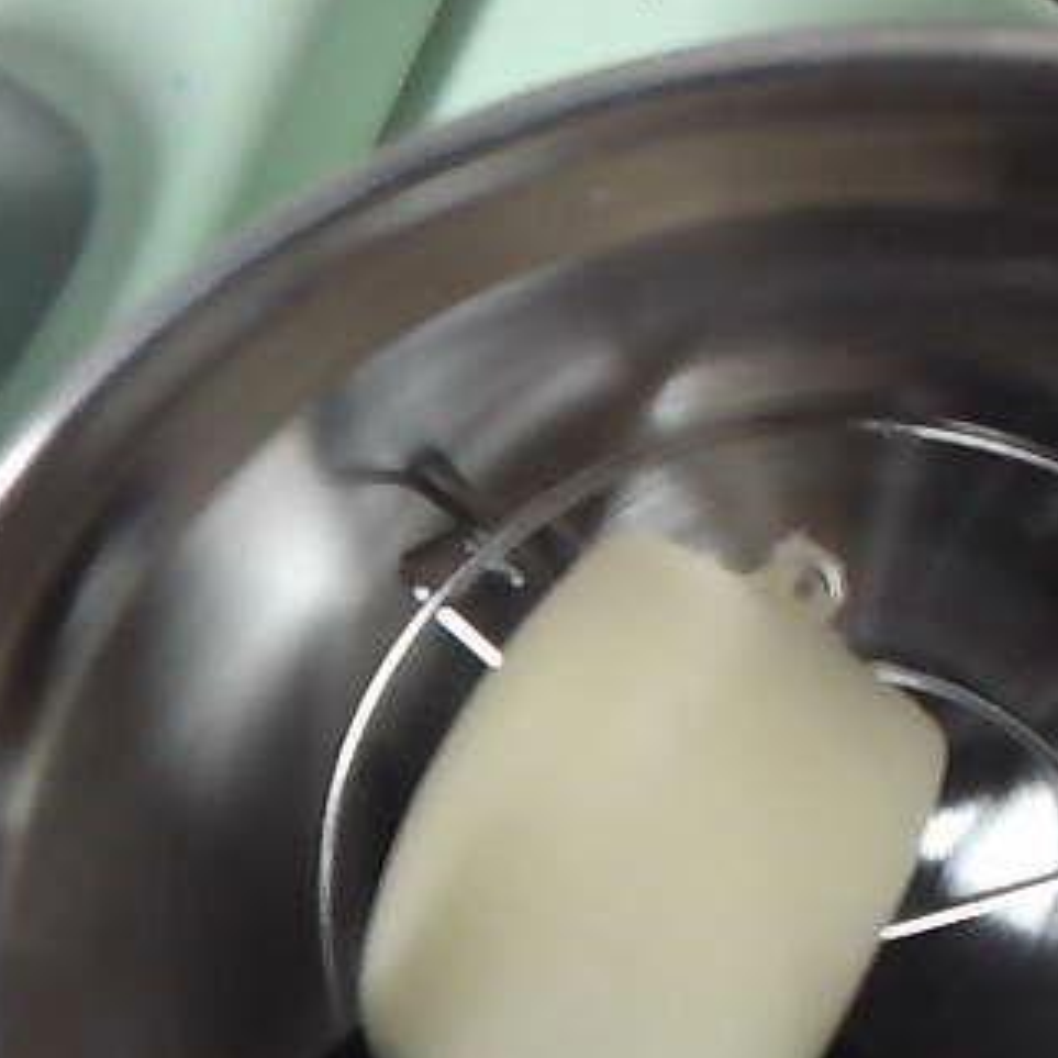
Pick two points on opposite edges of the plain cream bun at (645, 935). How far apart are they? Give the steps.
Real size ≈ 3.4 cm
Edges: (400, 833), (841, 1017)
Apparent size = √((841 − 400)² + (1017 − 833)²) = 478 px
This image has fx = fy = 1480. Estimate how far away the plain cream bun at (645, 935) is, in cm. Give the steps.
Depth = focal length × real size ÷ apparent size = 1480 × 3.4 ÷ 478 = 10.5 cm
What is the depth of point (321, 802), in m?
0.164
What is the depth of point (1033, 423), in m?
0.148
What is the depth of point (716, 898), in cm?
10.5
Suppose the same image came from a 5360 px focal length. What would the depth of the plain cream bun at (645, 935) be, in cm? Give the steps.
Depth = focal length × real size ÷ apparent size = 5360 × 3.4 ÷ 478 = 38.1 cm
